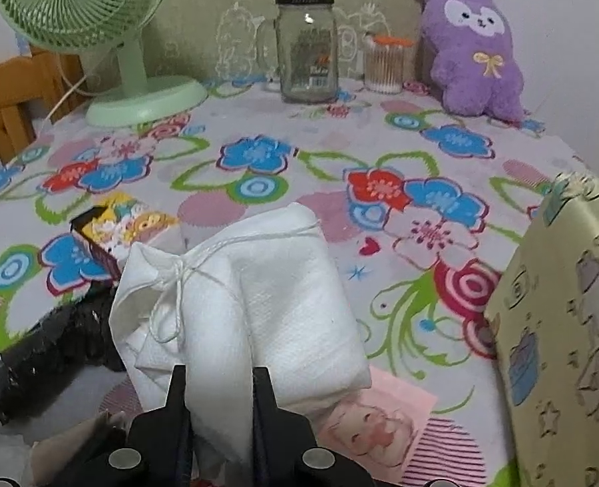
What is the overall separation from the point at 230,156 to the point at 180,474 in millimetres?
332

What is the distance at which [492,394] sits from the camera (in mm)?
177

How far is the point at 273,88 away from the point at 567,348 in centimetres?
51.5

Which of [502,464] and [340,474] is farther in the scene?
[502,464]

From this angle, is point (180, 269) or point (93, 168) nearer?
point (180, 269)

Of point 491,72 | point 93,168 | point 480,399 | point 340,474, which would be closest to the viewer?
point 340,474

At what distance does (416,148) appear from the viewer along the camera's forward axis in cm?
39.2

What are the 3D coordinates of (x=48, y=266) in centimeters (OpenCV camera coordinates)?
(-17.5, 1.4, 24.9)

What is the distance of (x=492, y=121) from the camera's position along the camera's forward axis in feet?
1.563

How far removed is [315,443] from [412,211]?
0.784 feet

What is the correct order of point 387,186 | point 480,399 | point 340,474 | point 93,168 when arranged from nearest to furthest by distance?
point 340,474 → point 480,399 → point 387,186 → point 93,168

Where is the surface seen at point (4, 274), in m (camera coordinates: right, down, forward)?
(-0.212, 0.020, 0.242)

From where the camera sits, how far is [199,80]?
2.005 feet

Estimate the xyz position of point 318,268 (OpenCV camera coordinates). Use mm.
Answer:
(6, 8, 132)

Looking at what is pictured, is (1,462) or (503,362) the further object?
(503,362)

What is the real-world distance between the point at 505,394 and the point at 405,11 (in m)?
0.559

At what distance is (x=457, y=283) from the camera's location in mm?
238

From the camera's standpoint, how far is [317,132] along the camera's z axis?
41.9cm

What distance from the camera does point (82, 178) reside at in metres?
0.355

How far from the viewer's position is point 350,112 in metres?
0.469

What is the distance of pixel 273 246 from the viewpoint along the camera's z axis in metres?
0.126

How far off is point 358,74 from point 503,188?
0.337 meters

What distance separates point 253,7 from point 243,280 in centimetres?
56.2
